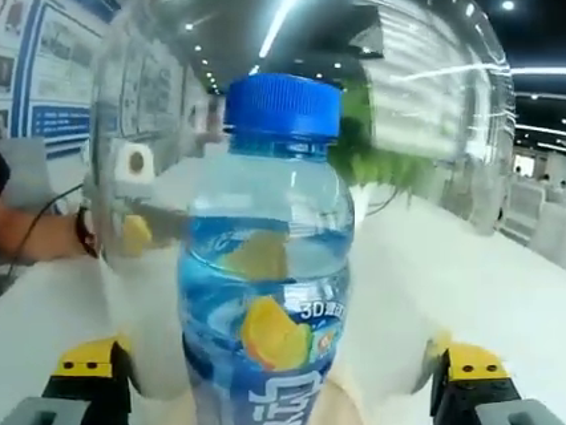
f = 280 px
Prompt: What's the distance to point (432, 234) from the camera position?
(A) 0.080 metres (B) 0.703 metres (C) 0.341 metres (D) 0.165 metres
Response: (B)

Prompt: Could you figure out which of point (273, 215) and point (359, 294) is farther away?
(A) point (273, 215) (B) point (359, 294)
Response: (B)

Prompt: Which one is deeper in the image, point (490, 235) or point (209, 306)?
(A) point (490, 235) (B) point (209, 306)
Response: (A)

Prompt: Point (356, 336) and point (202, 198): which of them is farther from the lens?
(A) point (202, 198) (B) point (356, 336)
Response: (B)

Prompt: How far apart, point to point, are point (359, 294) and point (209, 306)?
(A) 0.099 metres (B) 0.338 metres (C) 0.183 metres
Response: (B)

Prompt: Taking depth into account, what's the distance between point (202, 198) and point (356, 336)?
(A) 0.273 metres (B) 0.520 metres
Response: (A)

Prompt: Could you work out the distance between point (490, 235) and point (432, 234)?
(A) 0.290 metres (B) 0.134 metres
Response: (A)

